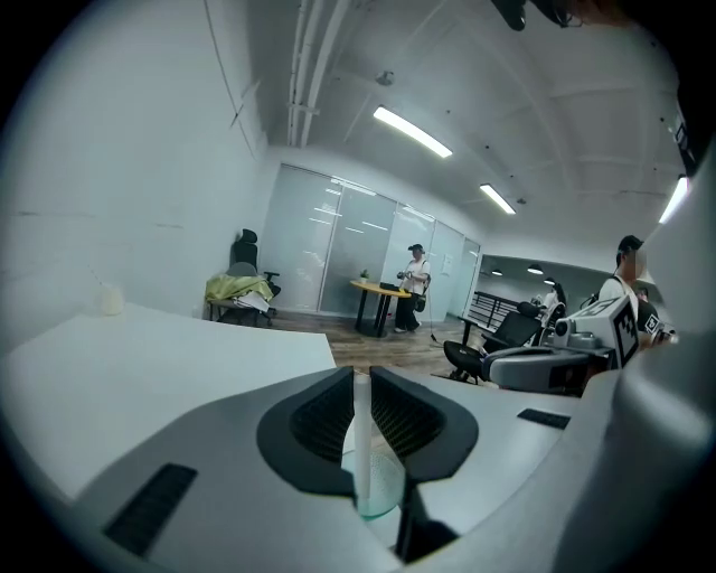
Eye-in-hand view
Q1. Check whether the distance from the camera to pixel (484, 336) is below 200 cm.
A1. Yes

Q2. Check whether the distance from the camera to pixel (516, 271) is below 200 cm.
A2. No

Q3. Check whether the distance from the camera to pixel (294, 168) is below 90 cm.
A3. No

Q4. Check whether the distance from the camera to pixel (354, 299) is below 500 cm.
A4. Yes

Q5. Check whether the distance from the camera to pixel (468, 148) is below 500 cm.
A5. Yes

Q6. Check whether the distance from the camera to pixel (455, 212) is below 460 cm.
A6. Yes

